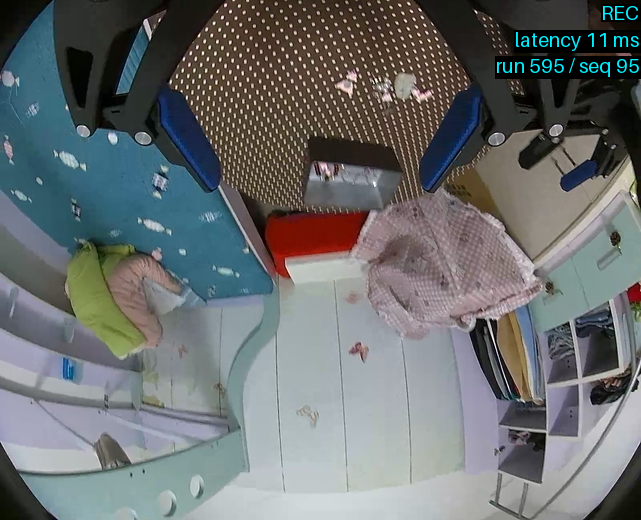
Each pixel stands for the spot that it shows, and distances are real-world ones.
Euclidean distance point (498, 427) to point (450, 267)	1250 millimetres.
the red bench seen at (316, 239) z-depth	1412 millimetres.
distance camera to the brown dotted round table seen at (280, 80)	256 millimetres.
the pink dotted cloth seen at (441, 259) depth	864 millimetres.
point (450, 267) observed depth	825 millimetres.
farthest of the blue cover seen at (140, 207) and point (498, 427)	Point (498, 427).
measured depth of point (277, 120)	313 millimetres.
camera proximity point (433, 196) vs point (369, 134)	Point (369, 134).
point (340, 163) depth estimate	320 millimetres.
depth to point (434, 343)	1411 millimetres.
